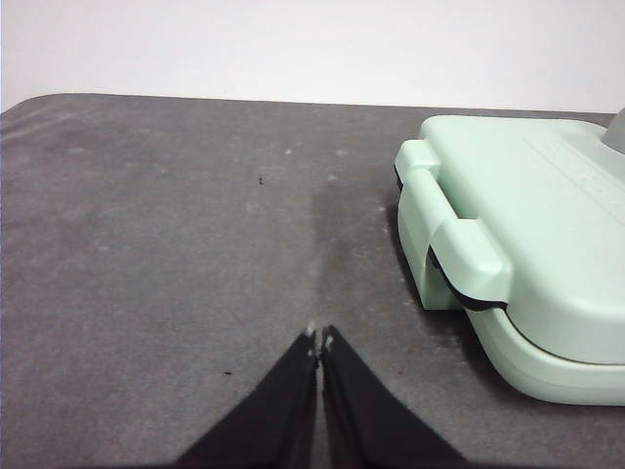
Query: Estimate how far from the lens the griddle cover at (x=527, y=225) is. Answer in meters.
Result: 0.241 metres
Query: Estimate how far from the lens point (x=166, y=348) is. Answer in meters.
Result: 0.265 metres
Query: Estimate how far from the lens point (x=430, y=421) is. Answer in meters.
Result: 0.233 metres
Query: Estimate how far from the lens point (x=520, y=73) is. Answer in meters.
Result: 0.698 metres
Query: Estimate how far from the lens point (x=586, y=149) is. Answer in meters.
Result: 0.333 metres
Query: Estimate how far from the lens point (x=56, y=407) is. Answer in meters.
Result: 0.228 metres
